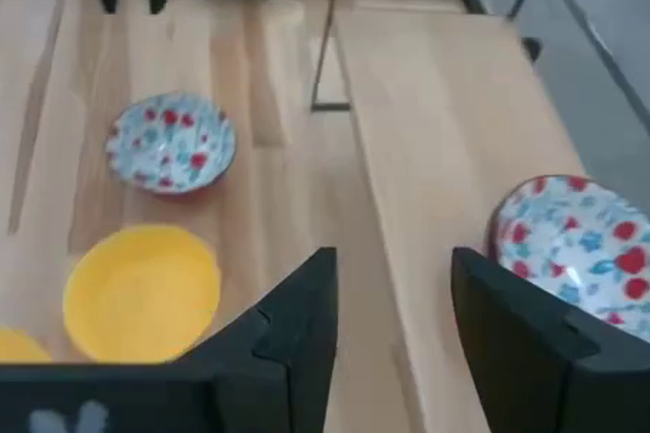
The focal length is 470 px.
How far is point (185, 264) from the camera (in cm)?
42.5
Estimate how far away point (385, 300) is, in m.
0.458
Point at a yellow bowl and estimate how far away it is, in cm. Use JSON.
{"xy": [141, 296], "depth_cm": 41.3}
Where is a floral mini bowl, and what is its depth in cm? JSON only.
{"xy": [172, 135], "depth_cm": 49.0}
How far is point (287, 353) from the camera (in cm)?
6.0
